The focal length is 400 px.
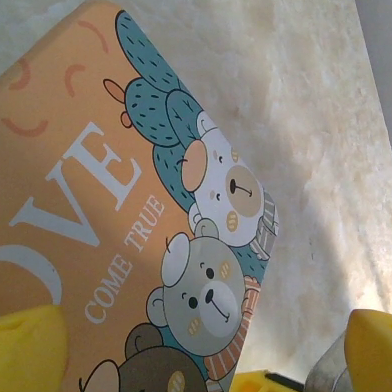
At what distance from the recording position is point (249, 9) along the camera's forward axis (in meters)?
0.343

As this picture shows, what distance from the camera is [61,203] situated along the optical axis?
0.110m

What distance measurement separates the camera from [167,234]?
137mm

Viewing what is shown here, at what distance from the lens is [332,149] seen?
0.430 metres

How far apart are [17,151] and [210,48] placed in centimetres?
22.1

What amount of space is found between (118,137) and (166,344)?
7.0 centimetres

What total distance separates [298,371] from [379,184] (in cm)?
30.8

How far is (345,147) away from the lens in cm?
45.8

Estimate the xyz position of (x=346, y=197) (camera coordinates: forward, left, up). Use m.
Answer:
(0.439, -0.169, -0.002)

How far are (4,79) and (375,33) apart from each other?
2.168ft

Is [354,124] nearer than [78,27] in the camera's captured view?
No

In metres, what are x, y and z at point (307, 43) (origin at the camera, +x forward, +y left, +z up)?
(0.422, -0.122, 0.167)

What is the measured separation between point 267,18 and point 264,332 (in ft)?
0.914

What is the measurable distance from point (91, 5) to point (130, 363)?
11.6cm

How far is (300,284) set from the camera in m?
0.340

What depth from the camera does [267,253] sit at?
17.9 cm

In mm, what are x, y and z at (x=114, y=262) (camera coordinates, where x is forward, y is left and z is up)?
(120, 25, -20)

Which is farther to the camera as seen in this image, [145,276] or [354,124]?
[354,124]

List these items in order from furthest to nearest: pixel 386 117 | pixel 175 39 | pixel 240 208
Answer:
pixel 386 117
pixel 175 39
pixel 240 208

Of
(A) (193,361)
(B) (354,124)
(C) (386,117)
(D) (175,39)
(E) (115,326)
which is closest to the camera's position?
(E) (115,326)

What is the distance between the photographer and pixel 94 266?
115 mm

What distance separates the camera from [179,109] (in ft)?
0.498

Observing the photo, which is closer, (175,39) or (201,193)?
(201,193)
